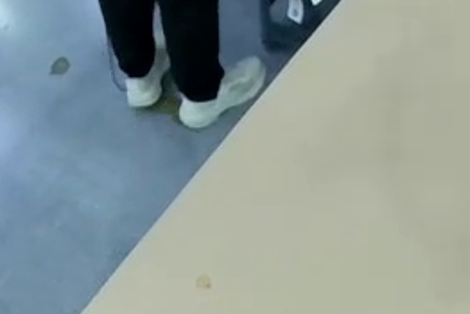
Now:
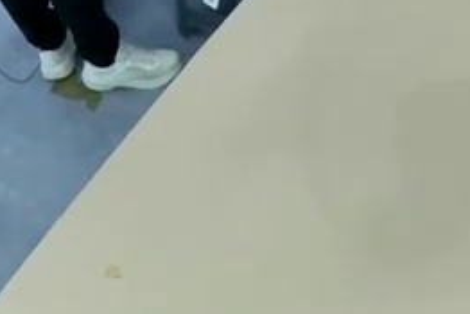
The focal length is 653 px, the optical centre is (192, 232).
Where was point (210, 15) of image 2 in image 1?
[295, 29]
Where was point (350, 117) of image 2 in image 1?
[435, 130]
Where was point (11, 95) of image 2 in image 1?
[98, 109]
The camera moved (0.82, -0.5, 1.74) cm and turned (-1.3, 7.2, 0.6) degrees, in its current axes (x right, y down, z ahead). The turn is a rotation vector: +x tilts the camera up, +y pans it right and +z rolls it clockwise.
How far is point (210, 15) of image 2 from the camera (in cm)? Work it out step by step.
Same point in image 1: (295, 29)
Lens distortion: too large to triangulate
Estimated depth ~ 193.6 cm
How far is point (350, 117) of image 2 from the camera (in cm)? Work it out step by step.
Same point in image 1: (435, 130)
Lens distortion: too large to triangulate
Estimated depth ~ 77.4 cm
